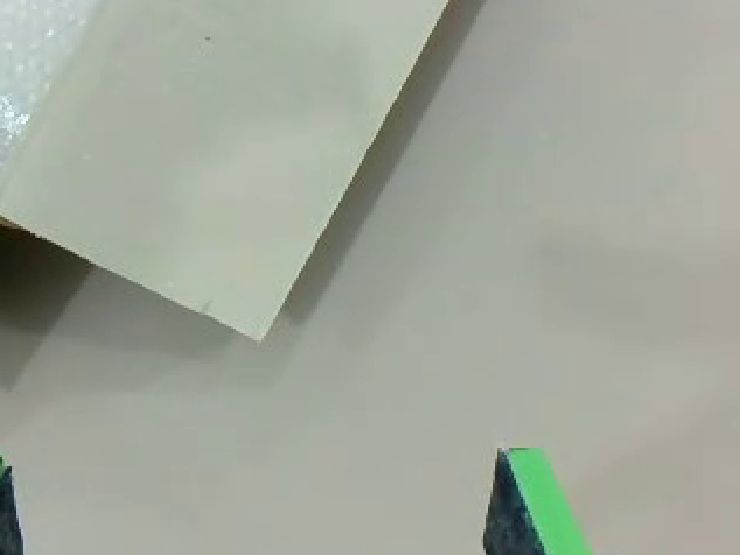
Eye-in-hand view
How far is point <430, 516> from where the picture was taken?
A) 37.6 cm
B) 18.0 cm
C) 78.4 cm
A)
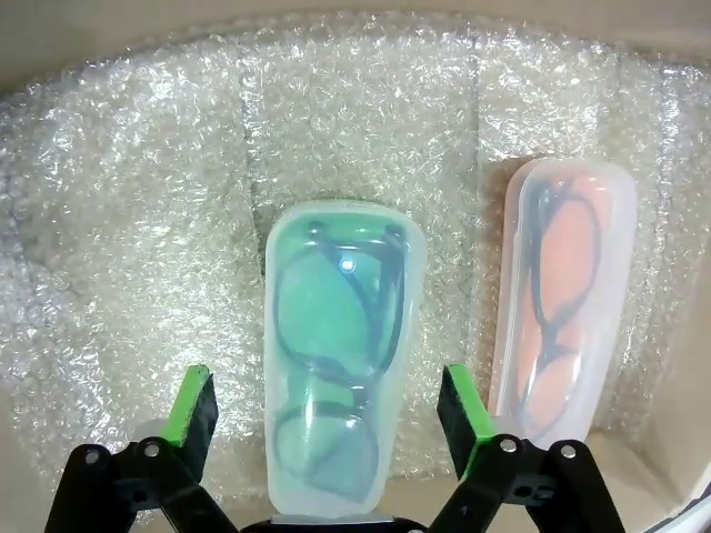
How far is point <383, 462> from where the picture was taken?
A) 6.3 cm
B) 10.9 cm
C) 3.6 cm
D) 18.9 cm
D)
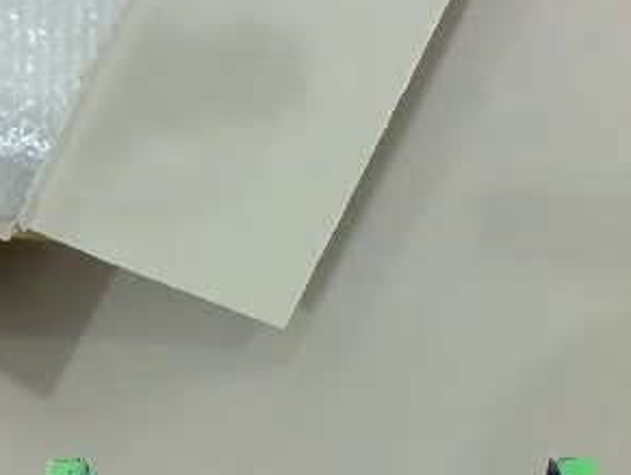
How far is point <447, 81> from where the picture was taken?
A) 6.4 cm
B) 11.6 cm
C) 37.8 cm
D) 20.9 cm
C)
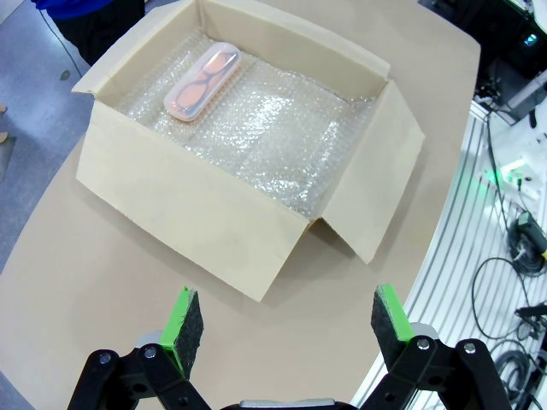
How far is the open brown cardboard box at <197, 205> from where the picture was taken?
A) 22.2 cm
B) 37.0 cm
B)
